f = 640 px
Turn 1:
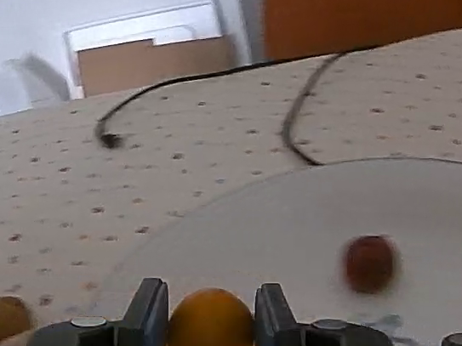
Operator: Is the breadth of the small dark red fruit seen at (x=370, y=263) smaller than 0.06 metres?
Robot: yes
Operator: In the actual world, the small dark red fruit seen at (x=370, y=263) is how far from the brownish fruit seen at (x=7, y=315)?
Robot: 0.17 metres
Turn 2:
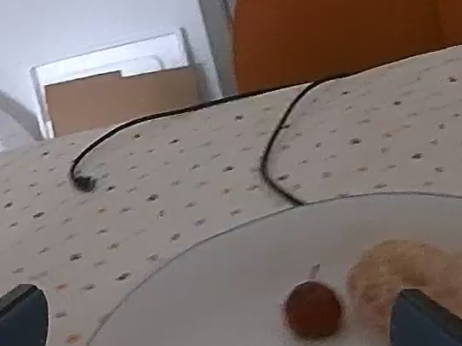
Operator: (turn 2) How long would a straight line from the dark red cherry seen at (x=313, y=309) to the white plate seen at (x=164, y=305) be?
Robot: 0.06 metres
